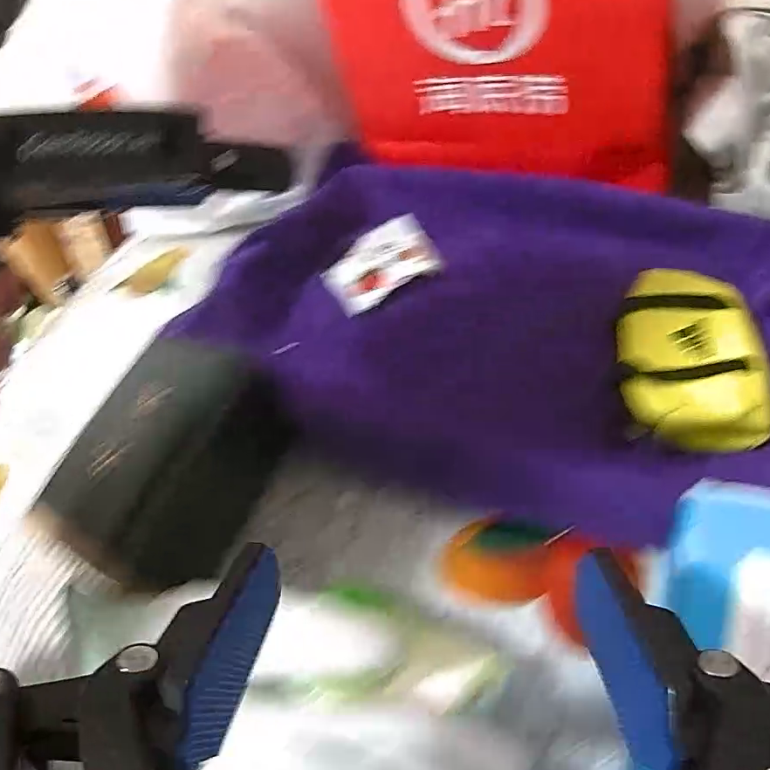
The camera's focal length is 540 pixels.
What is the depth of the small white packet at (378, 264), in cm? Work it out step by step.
True size ≈ 7.3 cm
Endpoints: (331, 291), (427, 237)
Size in pixels = √((427 − 331)² + (291 − 237)²) = 110 px
Depth = focal length × true size ÷ size in pixels = 540 × 7.3 ÷ 110 = 35.8 cm
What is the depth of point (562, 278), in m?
0.308
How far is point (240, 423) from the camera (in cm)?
22.6
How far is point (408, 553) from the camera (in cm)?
22.7
